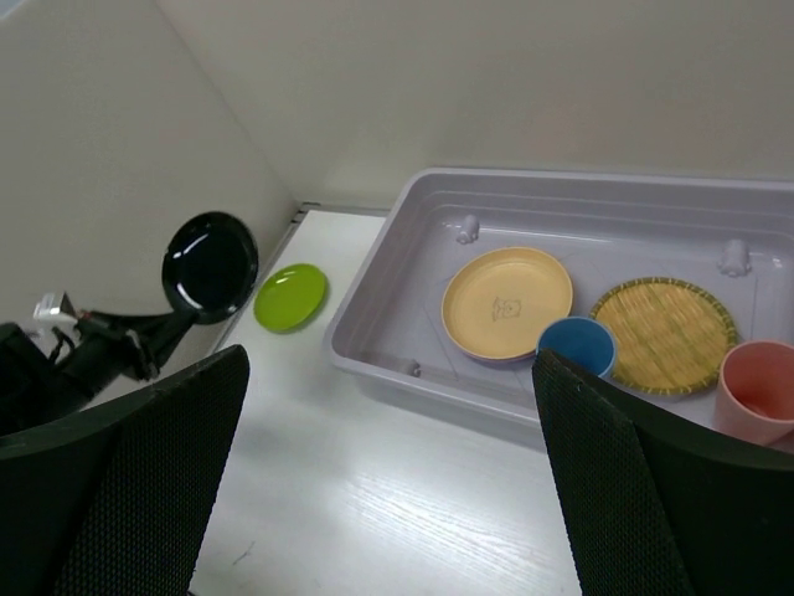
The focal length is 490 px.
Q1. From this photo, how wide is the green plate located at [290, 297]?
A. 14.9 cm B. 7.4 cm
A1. A

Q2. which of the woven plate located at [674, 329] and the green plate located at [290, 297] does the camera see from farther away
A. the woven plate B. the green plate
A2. B

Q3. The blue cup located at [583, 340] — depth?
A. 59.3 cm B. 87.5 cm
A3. A

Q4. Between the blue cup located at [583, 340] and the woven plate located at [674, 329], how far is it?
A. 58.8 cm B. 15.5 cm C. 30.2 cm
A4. B

